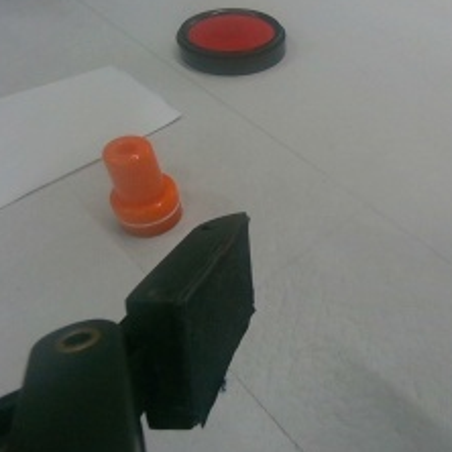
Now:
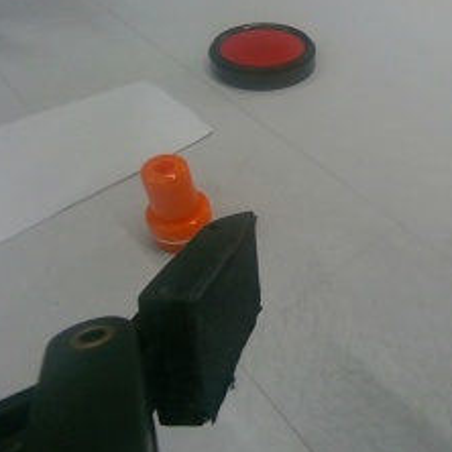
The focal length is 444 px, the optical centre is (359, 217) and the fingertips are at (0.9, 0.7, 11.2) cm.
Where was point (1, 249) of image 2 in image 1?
out of view
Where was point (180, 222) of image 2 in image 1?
[146, 205]
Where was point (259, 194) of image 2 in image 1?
[228, 178]
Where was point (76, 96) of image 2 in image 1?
[38, 81]
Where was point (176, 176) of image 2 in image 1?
[139, 157]
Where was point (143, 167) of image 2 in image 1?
[105, 149]
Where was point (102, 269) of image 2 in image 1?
[66, 254]
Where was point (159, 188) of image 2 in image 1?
[123, 170]
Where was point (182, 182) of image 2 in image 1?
[146, 163]
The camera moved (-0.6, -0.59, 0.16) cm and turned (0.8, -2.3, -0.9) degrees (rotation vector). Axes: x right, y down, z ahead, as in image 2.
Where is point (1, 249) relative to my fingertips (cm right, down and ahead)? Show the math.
Same point in image 1: out of view, so can't triangulate
Estimated depth ≈ 18.4 cm
Right of the camera ≈ -15.0 cm
Down from the camera ≈ 1.4 cm
Offset = (right, down, depth) - fingertips = (-15.0, 1.4, 18.4) - (0.9, 0.7, 11.2) = (-15.9, 0.7, 7.2) cm
Between the fingers? no
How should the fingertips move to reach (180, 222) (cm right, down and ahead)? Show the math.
Same point in image 1: (146, 205)
Lens distortion: small
With the camera's turn undone = (146, 205) rotated by (-0.8, 2.3, 0.9) degrees = (168, 208)
Disparity in y = 208 - 222 = -14 px
Pixels from centre = 208 - 217 = -9 px
Depth = (focal length * move down - pixels from centre * move ahead) / disparity = (444 * (-0.59) - (-9) * 0.16) / (-14) = (-261.96 - (-1.44)) / (-14) = -260.52 / (-14) = 18.6 cm
Right of the camera = (x - centre x) * depth / focal length = (180 - 359) * 18.6 / 444 = -7.5 cm
Down from the camera = (y - centre y) * depth / focal length = (222 - 217) * 18.6 / 444 = 0.2 cm
Offset = (right, down, depth) - fingertips = (-7.5, 0.2, 18.6) - (0.9, 0.7, 11.2) = (-8.4, -0.5, 7.4) cm
Between the fingers? no
